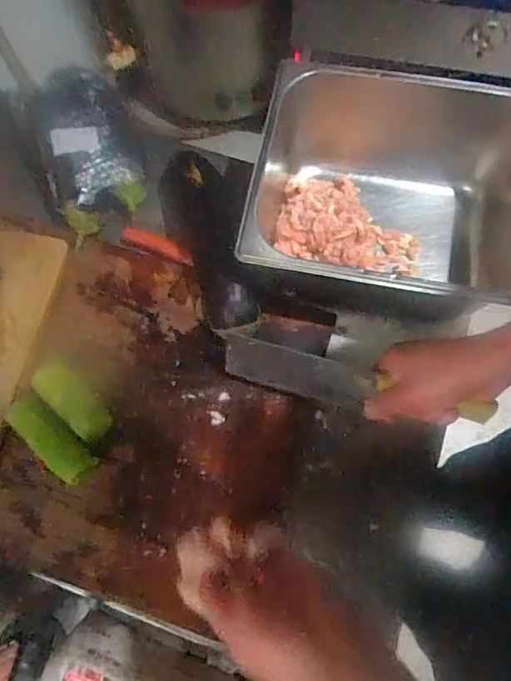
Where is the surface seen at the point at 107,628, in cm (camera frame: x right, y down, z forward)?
(-15.9, 30.9, 51.0)

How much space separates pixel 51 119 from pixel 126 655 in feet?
2.067

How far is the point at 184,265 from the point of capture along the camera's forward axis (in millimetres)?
615

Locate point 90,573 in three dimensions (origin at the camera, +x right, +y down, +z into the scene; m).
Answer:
(-0.173, 0.244, 0.497)

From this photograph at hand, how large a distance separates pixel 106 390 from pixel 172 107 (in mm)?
1115

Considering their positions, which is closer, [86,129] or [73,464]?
[73,464]

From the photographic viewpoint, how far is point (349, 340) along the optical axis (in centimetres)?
60.1

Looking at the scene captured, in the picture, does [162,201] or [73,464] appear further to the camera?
[162,201]

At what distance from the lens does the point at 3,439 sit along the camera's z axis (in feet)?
1.721

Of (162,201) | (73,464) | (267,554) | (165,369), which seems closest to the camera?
(267,554)

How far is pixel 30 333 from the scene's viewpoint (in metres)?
0.565

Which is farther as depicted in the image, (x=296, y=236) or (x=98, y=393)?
(x=296, y=236)

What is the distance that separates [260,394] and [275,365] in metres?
0.039

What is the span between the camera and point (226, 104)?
1355mm

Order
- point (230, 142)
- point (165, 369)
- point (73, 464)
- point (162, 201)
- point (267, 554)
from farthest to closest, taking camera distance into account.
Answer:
1. point (230, 142)
2. point (162, 201)
3. point (165, 369)
4. point (73, 464)
5. point (267, 554)

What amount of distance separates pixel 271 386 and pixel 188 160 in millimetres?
312

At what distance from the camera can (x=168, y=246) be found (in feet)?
2.042

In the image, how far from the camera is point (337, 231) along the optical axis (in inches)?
22.99

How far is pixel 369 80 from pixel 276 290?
26.5 centimetres

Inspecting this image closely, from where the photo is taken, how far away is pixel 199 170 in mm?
615

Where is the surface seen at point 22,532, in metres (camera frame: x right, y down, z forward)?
(-0.250, 0.206, 0.510)

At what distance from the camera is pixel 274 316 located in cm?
58.7

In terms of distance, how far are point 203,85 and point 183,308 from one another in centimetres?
91.2
